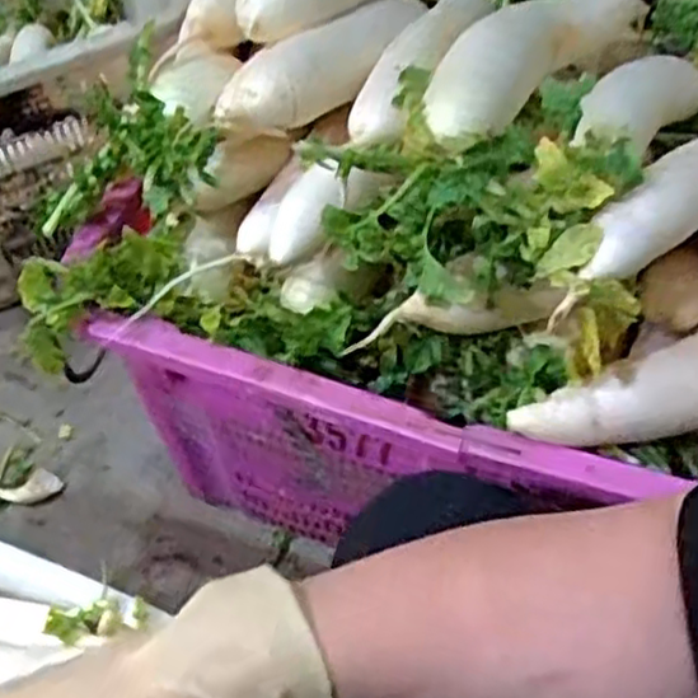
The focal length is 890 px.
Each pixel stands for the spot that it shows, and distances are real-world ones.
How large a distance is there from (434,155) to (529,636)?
1.039 ft

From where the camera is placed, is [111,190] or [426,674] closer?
[426,674]

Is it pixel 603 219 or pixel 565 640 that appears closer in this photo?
pixel 565 640

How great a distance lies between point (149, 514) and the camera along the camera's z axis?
0.967 m

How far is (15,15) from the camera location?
3.766ft

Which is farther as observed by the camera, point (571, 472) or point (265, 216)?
point (265, 216)

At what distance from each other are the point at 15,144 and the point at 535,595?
776 millimetres

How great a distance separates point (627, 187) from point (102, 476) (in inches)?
26.64

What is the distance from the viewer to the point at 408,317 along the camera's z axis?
1.999ft

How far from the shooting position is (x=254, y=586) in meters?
0.356

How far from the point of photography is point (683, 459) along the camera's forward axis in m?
0.674

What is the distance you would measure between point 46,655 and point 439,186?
393 millimetres

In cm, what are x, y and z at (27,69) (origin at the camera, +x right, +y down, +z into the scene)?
(-32.2, -28.0, 86.1)

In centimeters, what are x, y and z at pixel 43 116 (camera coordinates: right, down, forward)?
(-32.2, -24.5, 91.0)

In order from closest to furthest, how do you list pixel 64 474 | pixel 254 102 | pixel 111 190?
pixel 254 102 < pixel 111 190 < pixel 64 474

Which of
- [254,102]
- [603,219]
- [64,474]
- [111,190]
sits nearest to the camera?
[603,219]

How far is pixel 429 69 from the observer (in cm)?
65.0

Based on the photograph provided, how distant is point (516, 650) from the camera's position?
356 mm

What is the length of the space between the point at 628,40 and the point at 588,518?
548 millimetres

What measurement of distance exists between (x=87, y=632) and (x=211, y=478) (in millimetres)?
288

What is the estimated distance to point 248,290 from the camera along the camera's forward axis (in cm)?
71.6

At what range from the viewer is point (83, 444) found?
100.9 centimetres

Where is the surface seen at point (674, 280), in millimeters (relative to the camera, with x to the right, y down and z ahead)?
(224, -48, 620)
